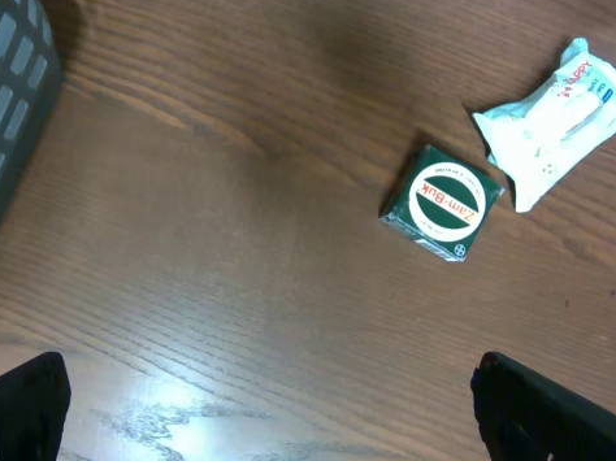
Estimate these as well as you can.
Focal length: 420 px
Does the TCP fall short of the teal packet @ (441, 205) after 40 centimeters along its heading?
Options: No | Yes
No

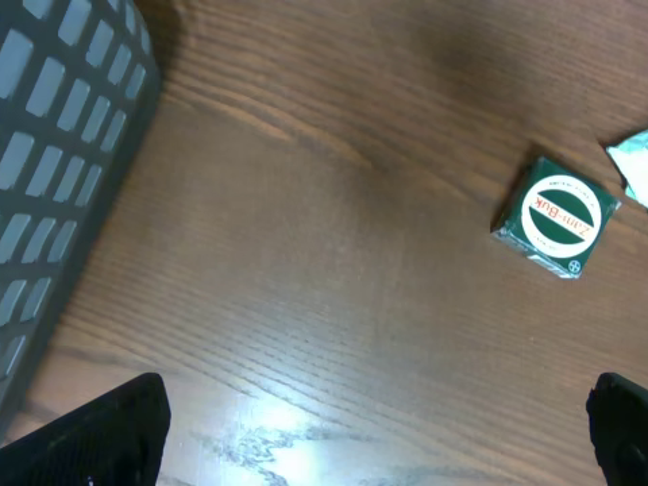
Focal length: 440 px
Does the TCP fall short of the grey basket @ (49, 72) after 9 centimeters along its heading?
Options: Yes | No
Yes

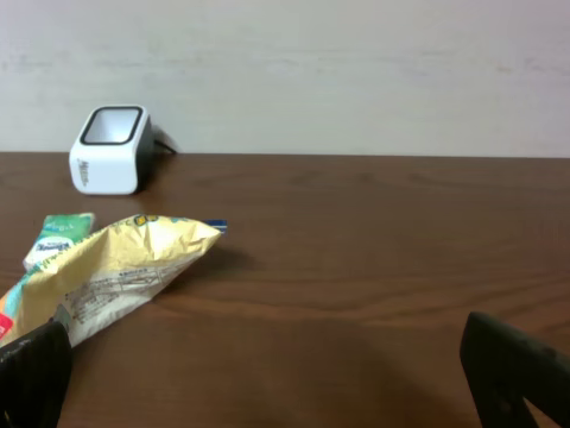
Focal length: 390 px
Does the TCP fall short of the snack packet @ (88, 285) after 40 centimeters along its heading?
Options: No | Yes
No

